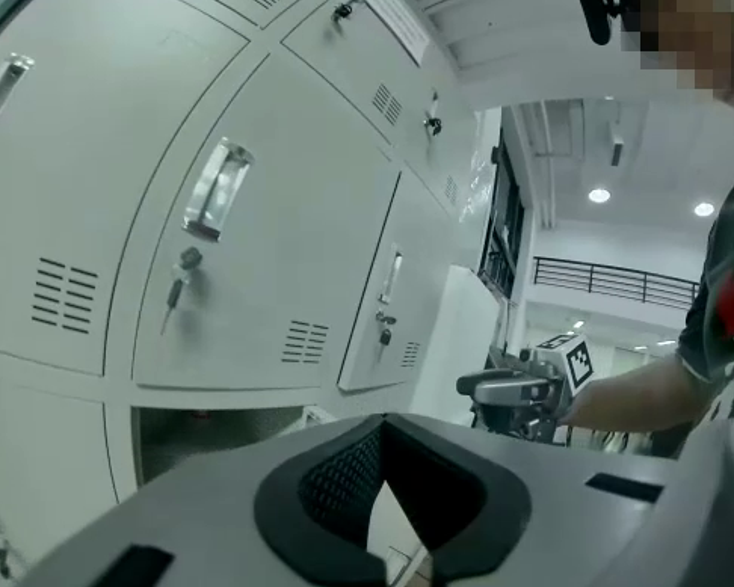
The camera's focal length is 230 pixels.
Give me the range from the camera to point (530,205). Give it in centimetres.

487.4 cm

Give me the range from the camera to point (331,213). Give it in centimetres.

32.7 cm

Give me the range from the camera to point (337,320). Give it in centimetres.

36.6 cm

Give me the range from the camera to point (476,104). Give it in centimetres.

125.1 cm

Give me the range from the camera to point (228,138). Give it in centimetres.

21.1 cm

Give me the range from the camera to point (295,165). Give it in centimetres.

27.5 cm

